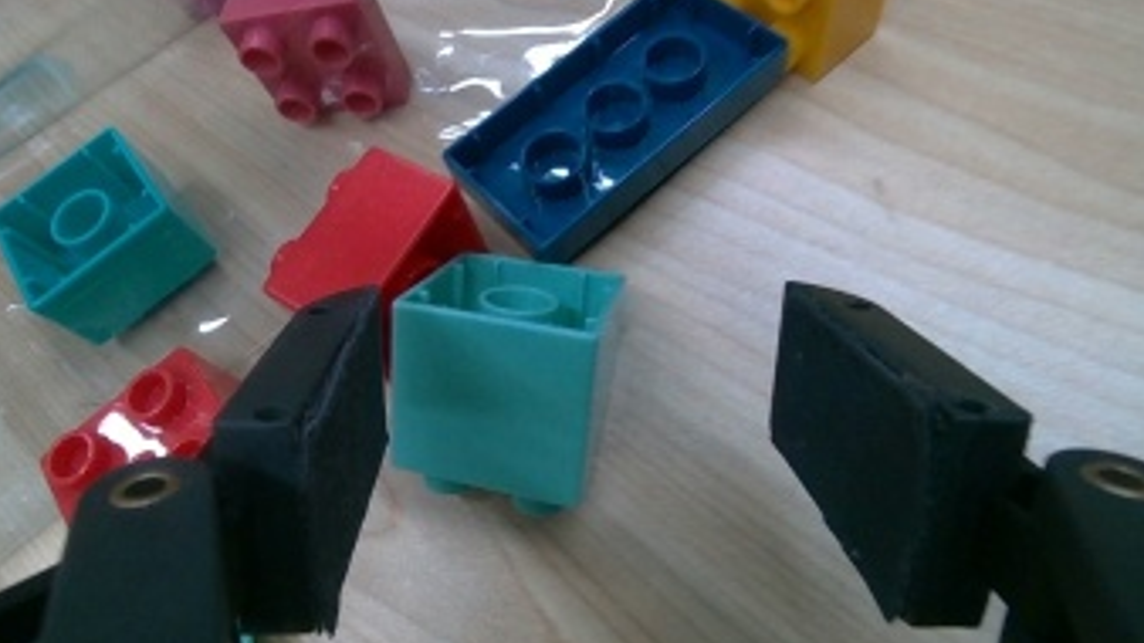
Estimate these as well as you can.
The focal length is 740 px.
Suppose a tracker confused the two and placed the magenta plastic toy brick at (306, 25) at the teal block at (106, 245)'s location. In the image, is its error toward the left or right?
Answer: left
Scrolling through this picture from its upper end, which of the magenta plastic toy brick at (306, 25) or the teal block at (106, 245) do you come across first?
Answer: the magenta plastic toy brick
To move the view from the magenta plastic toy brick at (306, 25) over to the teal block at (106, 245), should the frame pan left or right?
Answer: left
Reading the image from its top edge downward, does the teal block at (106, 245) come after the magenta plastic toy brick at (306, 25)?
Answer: yes
